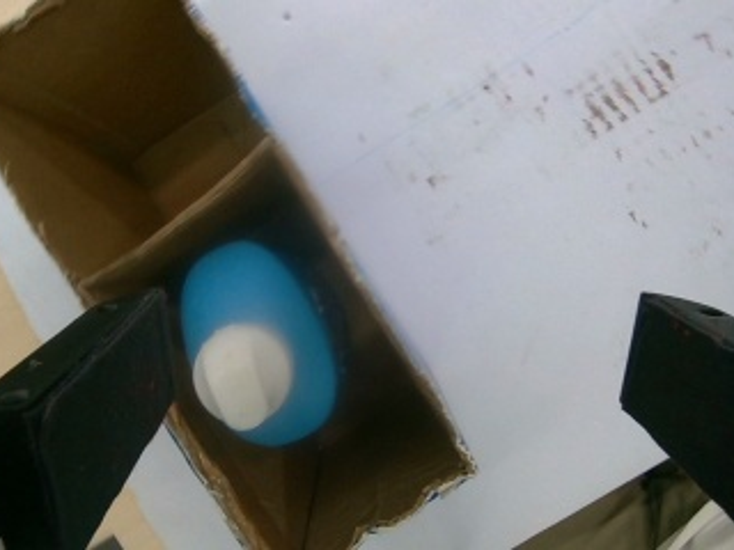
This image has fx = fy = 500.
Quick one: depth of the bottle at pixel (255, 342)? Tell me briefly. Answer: The z-distance from the camera to the bottle at pixel (255, 342) is 15.7 cm.
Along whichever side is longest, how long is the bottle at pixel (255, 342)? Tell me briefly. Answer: Tip to tip, the bottle at pixel (255, 342) measures about 8.1 cm.
